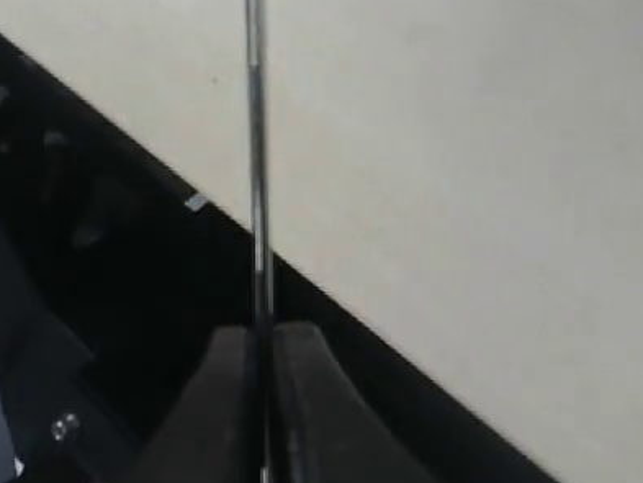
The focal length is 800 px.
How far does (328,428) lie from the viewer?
0.089 metres

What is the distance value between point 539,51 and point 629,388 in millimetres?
81

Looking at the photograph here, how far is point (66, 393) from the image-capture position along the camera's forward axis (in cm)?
27.1

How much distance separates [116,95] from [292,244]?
0.081 metres

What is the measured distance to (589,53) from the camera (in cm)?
18.7

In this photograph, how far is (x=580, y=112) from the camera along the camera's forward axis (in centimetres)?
19.1

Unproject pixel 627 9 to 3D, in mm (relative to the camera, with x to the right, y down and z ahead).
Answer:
(67, -51, 181)

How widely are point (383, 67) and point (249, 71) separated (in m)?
0.042

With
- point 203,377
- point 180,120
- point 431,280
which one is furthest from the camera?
point 180,120

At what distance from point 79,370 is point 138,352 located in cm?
3.6

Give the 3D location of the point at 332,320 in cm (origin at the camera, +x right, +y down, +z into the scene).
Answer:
(0.3, 2.3, 23.9)

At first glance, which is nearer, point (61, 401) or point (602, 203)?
point (602, 203)

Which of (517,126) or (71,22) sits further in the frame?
(71,22)

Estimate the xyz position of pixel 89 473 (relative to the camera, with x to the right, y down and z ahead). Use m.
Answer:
(-0.075, 0.074, 0.263)

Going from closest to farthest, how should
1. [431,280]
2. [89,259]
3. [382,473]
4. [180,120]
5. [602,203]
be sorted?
[382,473] → [602,203] → [431,280] → [180,120] → [89,259]

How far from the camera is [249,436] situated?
0.299 ft

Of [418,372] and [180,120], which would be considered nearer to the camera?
[418,372]

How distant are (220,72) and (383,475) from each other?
0.179 meters

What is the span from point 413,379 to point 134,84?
4.99 inches

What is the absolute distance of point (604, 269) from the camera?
195 mm

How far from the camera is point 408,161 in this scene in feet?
0.704

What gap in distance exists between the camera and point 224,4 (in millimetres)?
234

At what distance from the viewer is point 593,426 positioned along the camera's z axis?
0.205m
